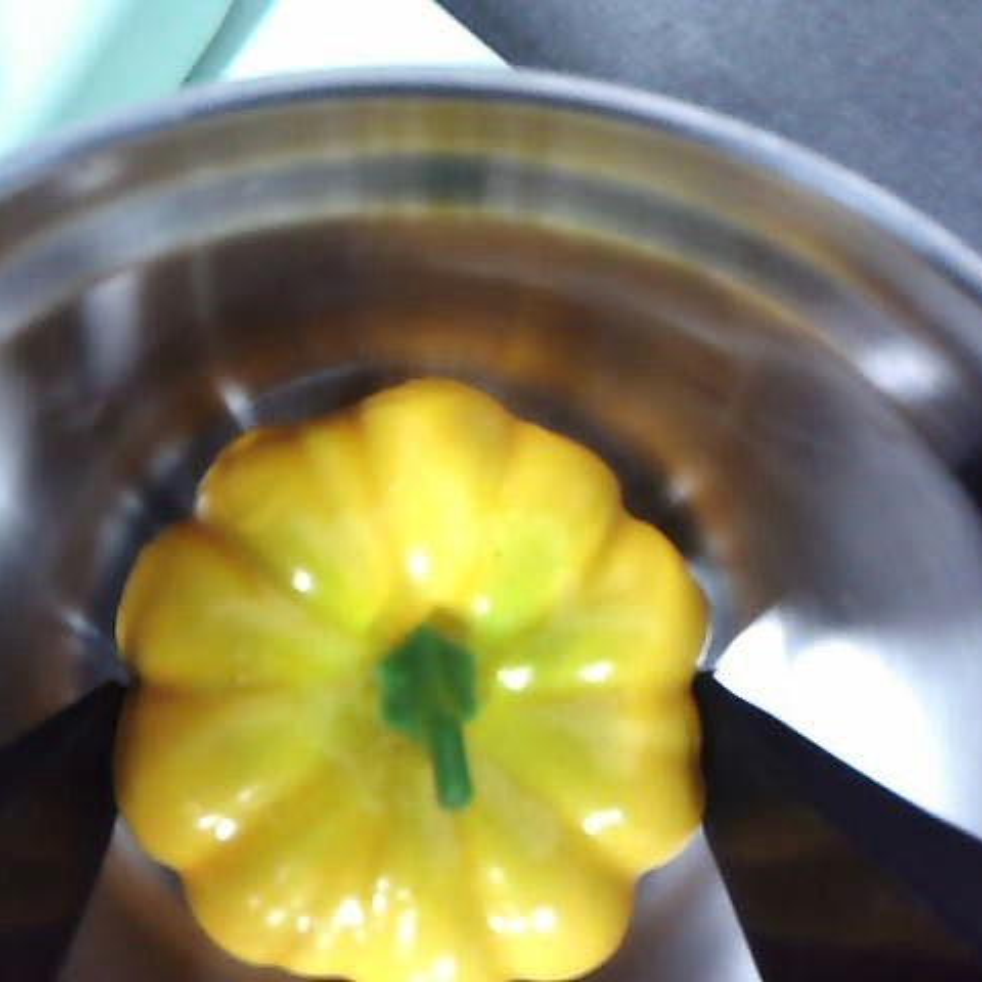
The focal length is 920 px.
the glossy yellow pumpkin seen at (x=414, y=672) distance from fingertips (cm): 2.9
